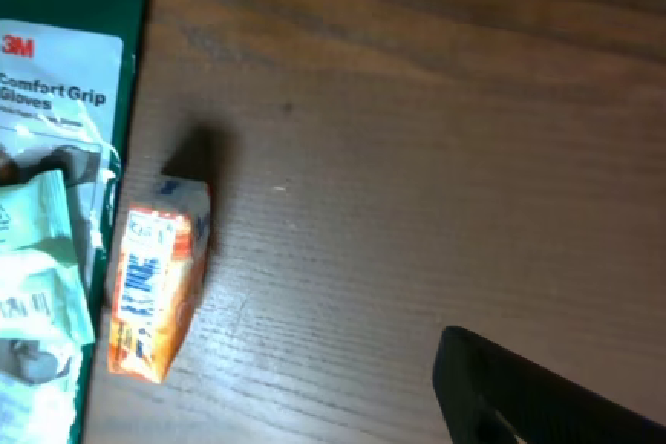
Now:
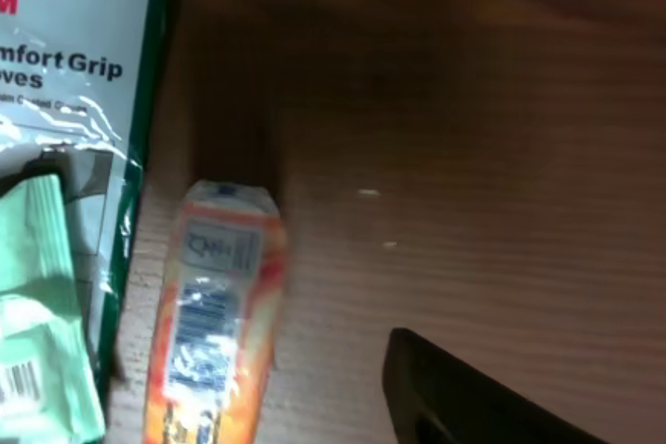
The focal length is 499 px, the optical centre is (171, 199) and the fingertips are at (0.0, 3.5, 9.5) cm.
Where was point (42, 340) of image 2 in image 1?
[51, 278]
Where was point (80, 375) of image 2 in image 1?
[77, 302]
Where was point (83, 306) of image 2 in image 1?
[80, 256]
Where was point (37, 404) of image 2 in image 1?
[49, 319]
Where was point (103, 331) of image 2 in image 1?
[94, 272]
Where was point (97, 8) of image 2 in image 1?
[87, 55]
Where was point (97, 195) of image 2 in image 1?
[89, 182]
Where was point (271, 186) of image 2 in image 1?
[210, 180]
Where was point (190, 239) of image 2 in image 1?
[132, 225]
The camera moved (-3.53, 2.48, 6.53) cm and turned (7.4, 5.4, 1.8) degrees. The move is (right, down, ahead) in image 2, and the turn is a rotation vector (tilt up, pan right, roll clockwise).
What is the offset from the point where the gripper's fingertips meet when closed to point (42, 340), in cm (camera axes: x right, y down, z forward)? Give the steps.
Same point in image 1: (51, 278)
Lens distortion: small
Without the rotation = (51, 278) rotated by (-7.4, -5.4, -1.8) degrees = (-1, 354)
Shift in x = -1 - 42 = -43 px
Pixels from centre = -1 - 171 = -172 px
Depth = (focal length * move right - pixels from centre * move ahead) / shift = (499 * (-3.53) - (-172) * 6.53) / (-43) = (-1761.47 - (-1123.16)) / (-43) = -638.31 / (-43) = 14.8 cm
Right of the camera = (x - centre x) * depth / focal length = (42 - 171) * 14.8 / 499 = -3.8 cm
Down from the camera = (y - centre y) * depth / focal length = (340 - 199) * 14.8 / 499 = 4.2 cm
Offset = (right, down, depth) - fingertips = (-3.8, 4.2, 14.8) - (0.0, 3.5, 9.5) = (-3.8, 0.7, 5.3) cm
Would closing now pinch that exact spot? no
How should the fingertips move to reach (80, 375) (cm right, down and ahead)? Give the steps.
Same point in image 1: (77, 302)
Lens distortion: small
Without the rotation = (77, 302) rotated by (-7.4, -5.4, -1.8) degrees = (27, 379)
Shift in x = 27 - 80 = -53 px
Pixels from centre = 27 - 171 = -144 px
Depth = (focal length * move right - pixels from centre * move ahead) / shift = (499 * (-3.53) - (-144) * 6.53) / (-53) = (-1761.47 - (-940.32)) / (-53) = -821.15 / (-53) = 15.5 cm
Right of the camera = (x - centre x) * depth / focal length = (80 - 171) * 15.5 / 499 = -2.8 cm
Down from the camera = (y - centre y) * depth / focal length = (375 - 199) * 15.5 / 499 = 5.5 cm
Offset = (right, down, depth) - fingertips = (-2.8, 5.5, 15.5) - (0.0, 3.5, 9.5) = (-2.8, 2.0, 6.0) cm
Would closing now pinch that exact spot? no
